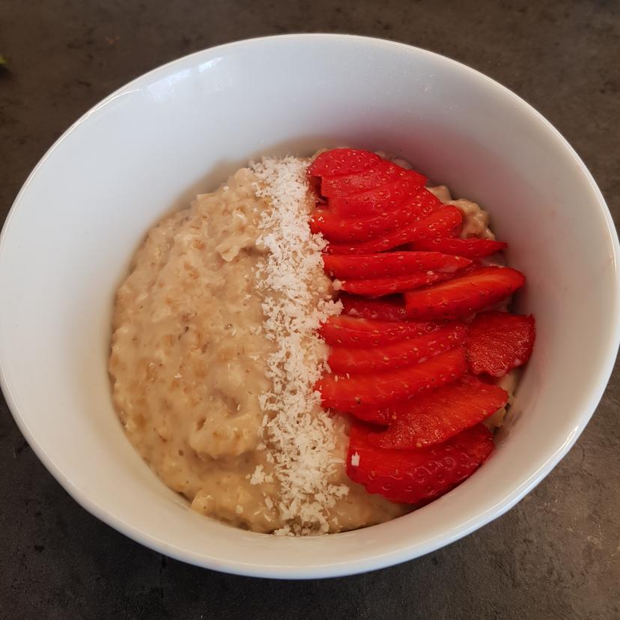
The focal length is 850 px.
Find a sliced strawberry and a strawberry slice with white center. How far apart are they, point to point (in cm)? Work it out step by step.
Sliced strawberry: at (391, 383), depth: about 21.2 cm
Strawberry slice with white center: at (391, 263), depth: about 22.6 cm
Gap across the image: about 3.0 cm
Depth gap = 22.6 - 21.2 = 1.4 cm
Total distance = sqrt(gap across the image^2 + depth gap^2) = sqrt(3.0^2 + 1.4^2) = 3.3 cm
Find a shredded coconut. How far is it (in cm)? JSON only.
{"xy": [293, 351], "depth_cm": 21.9}
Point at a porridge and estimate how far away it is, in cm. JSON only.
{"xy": [277, 350], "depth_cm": 22.2}
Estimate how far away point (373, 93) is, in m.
0.248
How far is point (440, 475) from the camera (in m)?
0.205
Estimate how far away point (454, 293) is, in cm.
22.2
